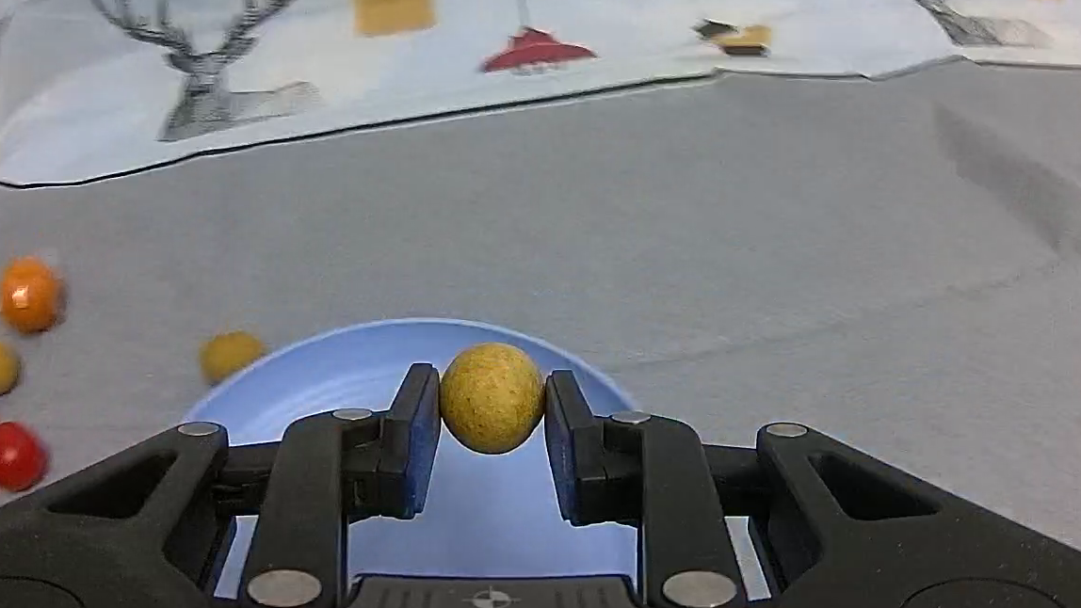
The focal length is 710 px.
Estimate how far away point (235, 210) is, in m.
0.39
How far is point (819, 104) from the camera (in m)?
0.41
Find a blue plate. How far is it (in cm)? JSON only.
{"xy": [492, 520], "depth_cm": 23.4}
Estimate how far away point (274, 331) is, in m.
0.32
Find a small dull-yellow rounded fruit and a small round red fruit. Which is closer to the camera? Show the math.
Small dull-yellow rounded fruit: pixel (492, 385), depth ≈ 13.1 cm
Small round red fruit: pixel (16, 457), depth ≈ 24.4 cm
Comparison: 13.1 < 24.4
Closer to the camera: small dull-yellow rounded fruit
